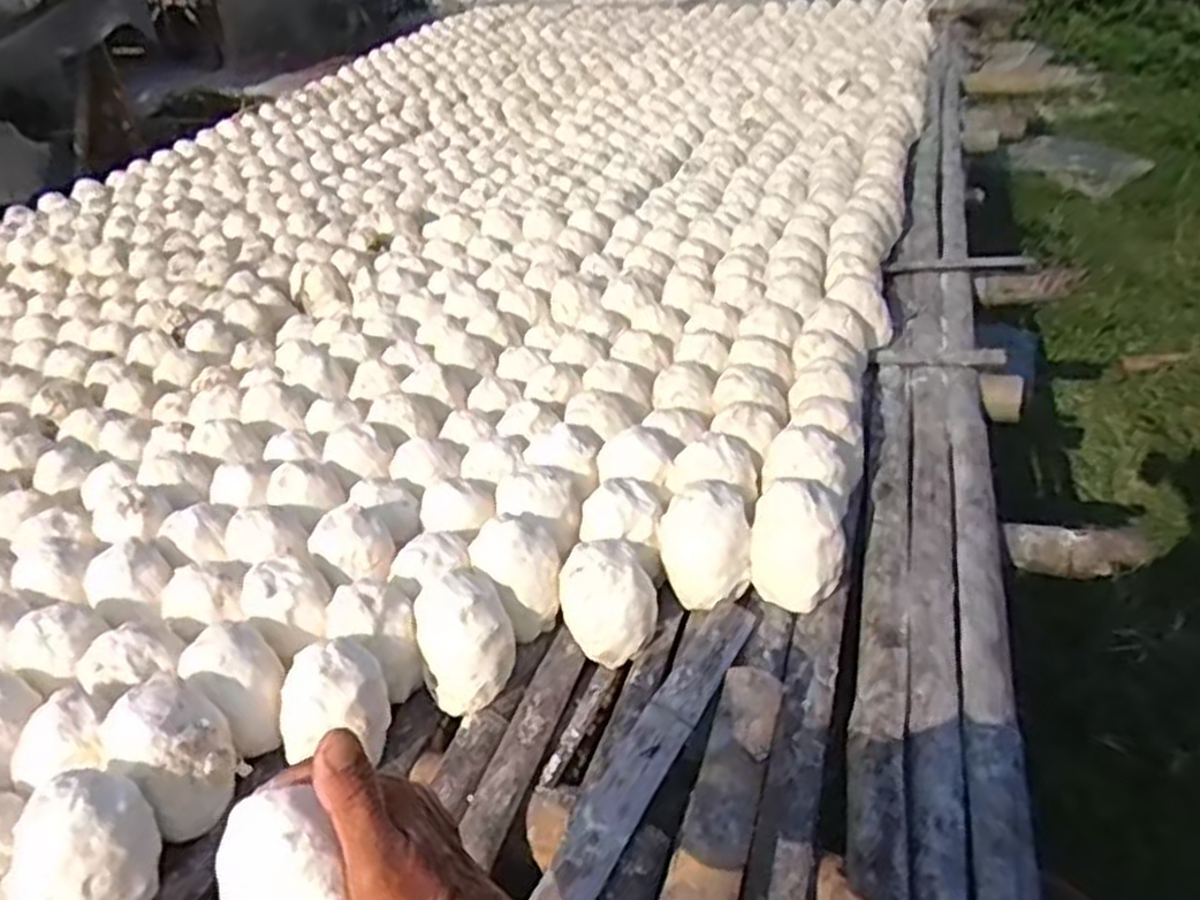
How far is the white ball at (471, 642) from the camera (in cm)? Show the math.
Edge pixels: (451, 570), (481, 709)
Actual span: about 12.3 cm
Apparent span = sqrt((481 - 451)^2 + (709 - 570)^2) = 142 px
Focal length: about 870 px
Depth = focal length * actual span / apparent span = 870 * 12.3 / 142 = 75.4 cm
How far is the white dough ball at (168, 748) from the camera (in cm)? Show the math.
Edge pixels: (126, 692), (221, 817)
Actual span: about 11.7 cm
Apparent span = sqrt((221 - 126)^2 + (817 - 692)^2) = 157 px
Depth = focal length * actual span / apparent span = 870 * 11.7 / 157 = 64.8 cm
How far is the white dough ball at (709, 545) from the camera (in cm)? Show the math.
Edge pixels: (704, 480), (704, 609)
Actual span: about 12.0 cm
Apparent span = 609 - 480 = 129 px
Depth = focal length * actual span / apparent span = 870 * 12.0 / 129 = 80.9 cm
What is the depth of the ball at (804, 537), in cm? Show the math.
Edge pixels: (798, 478), (798, 614)
Actual span: about 12.3 cm
Apparent span = 614 - 478 = 136 px
Depth = focal length * actual span / apparent span = 870 * 12.3 / 136 = 78.7 cm
